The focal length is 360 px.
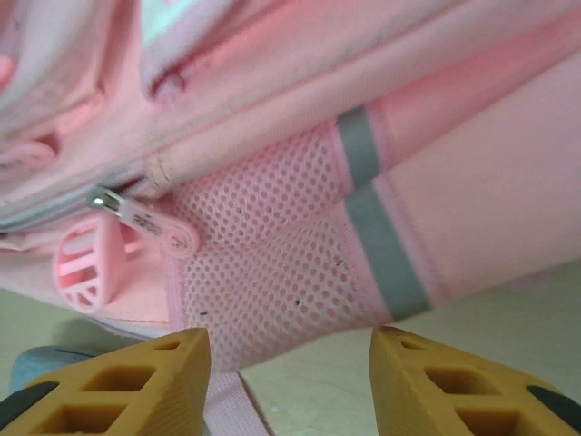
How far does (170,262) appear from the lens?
13.0 centimetres

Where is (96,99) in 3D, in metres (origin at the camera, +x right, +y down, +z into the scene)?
(-0.081, -0.049, 0.146)

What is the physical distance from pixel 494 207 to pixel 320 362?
0.106m

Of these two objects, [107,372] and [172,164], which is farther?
[172,164]

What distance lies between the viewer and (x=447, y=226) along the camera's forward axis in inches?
3.40

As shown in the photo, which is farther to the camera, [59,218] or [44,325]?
[44,325]

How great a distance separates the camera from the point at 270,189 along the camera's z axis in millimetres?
115

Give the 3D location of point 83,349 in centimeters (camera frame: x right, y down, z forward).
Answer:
(-14.5, 9.2, 24.4)

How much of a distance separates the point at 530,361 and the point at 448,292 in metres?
0.060

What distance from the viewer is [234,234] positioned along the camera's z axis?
0.394ft

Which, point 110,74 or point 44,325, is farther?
point 44,325

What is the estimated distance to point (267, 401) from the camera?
0.167 meters

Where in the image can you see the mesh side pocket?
[272,272]

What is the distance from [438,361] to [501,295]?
2.71 inches

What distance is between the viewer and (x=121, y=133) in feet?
0.431

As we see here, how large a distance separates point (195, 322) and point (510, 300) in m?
0.110

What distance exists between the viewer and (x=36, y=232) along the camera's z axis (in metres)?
0.163

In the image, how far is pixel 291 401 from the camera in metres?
0.160
